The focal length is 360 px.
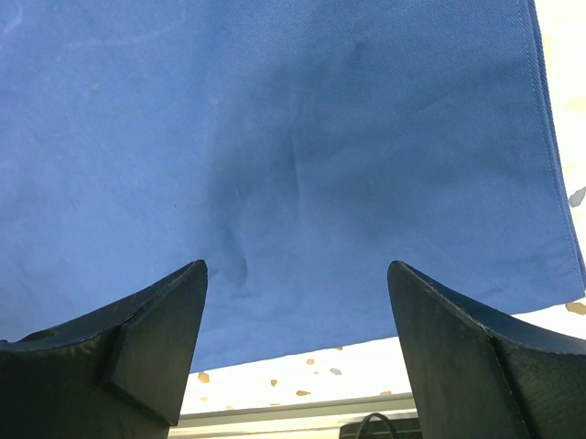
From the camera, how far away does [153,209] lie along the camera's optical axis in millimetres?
218

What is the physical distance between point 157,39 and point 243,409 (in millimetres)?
297

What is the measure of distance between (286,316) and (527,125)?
6.87 inches

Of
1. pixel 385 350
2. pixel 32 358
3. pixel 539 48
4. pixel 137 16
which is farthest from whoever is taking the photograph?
pixel 385 350

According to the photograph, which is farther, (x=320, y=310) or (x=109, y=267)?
(x=109, y=267)

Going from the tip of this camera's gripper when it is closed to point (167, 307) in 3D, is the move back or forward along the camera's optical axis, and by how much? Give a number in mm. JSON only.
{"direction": "back", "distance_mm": 46}

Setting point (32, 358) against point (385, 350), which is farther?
point (385, 350)

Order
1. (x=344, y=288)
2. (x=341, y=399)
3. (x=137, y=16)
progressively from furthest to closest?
(x=341, y=399) → (x=344, y=288) → (x=137, y=16)

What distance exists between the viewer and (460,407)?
0.083 metres

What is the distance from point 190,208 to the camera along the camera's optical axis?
0.212 m

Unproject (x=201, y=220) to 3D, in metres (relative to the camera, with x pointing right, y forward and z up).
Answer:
(-0.059, 0.215, 0.003)

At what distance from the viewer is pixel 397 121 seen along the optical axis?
168mm

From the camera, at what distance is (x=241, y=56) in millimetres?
165

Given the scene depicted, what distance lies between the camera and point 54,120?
0.205m

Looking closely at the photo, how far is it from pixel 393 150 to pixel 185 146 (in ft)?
0.357

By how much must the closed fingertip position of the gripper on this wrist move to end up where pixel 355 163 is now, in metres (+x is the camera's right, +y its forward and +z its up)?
(0.029, 0.033, 0.049)

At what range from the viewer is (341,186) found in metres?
0.190

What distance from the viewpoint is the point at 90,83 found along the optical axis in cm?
19.0

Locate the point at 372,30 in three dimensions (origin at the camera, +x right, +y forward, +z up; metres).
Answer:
(0.030, 0.151, 0.083)

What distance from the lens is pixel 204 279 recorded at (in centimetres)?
14.6

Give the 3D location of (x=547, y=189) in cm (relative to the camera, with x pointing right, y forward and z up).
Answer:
(11.5, 16.6, 1.7)

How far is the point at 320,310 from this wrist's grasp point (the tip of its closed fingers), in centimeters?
9.3

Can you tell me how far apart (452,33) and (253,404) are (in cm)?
30.9

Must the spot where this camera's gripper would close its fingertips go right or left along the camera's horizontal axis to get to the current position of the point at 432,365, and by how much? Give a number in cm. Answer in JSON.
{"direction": "right", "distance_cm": 3.8}

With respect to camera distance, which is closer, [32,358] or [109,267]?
[32,358]

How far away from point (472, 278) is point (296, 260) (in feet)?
0.328

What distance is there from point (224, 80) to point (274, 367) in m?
0.214
